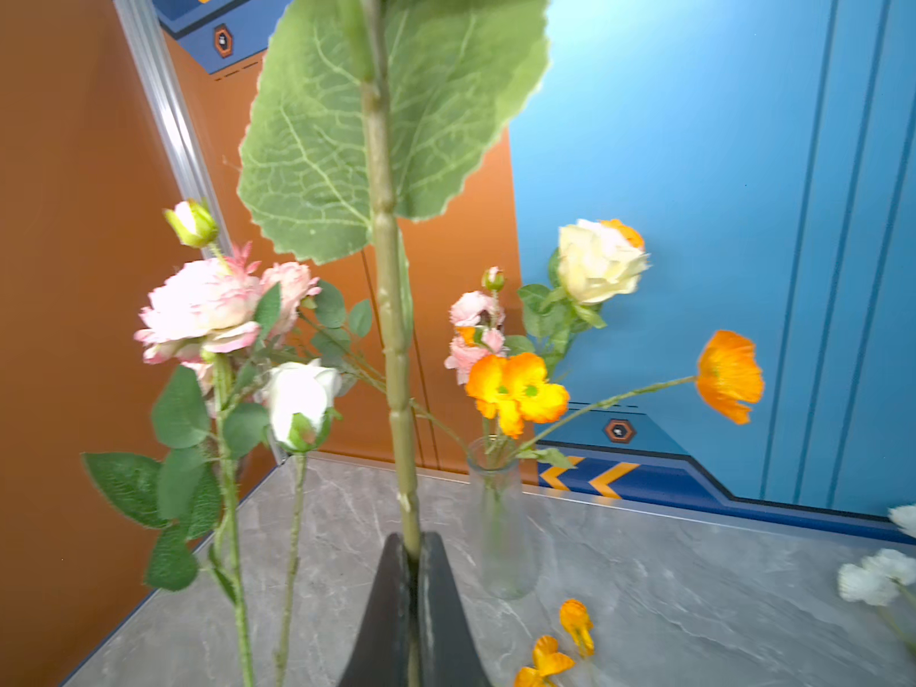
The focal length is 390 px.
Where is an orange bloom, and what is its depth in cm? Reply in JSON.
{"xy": [730, 375], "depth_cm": 27.1}
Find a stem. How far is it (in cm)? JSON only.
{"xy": [390, 289], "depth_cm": 7.5}
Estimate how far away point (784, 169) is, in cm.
43.4
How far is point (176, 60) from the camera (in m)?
0.707
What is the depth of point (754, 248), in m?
0.472
